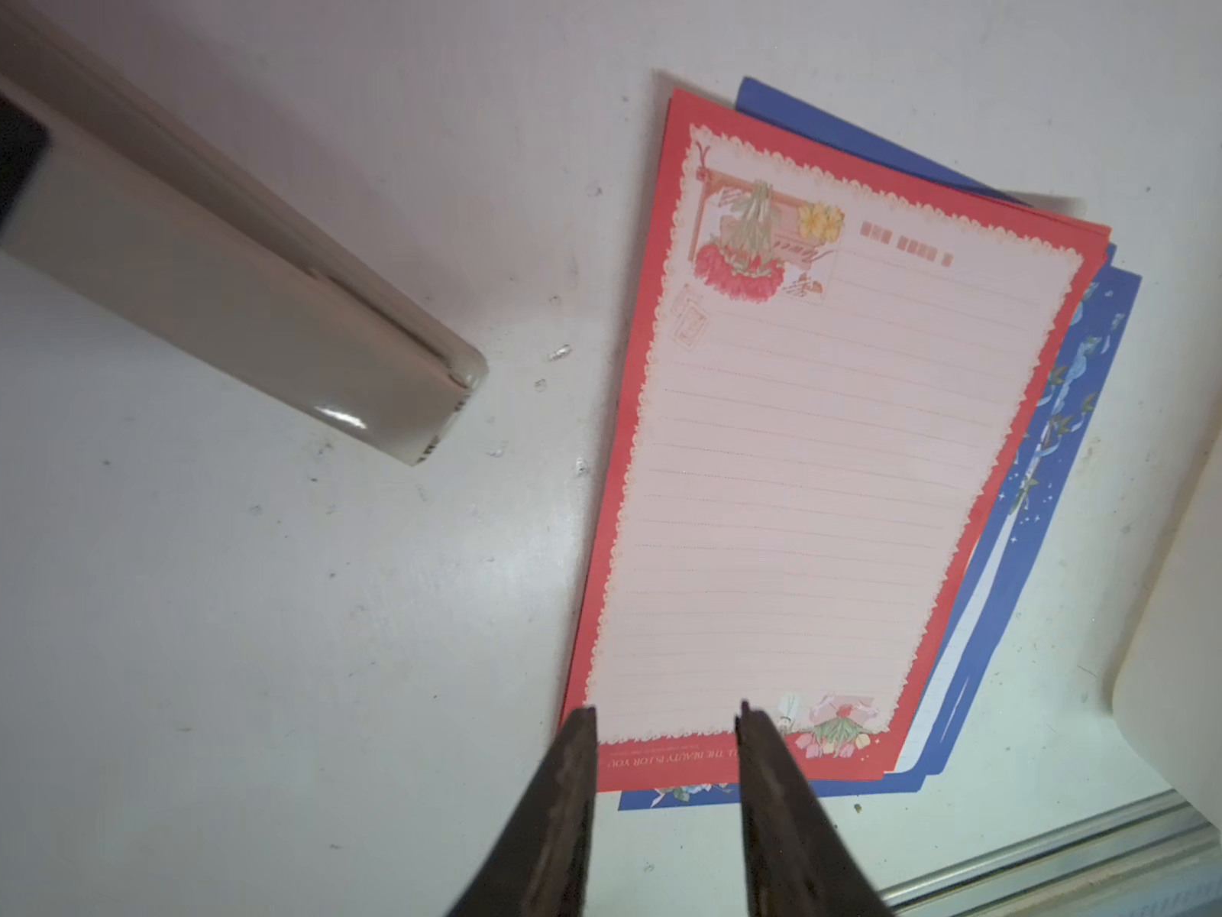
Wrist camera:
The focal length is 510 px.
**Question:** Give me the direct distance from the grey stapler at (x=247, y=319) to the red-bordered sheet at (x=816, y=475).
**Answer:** 0.179 meters.

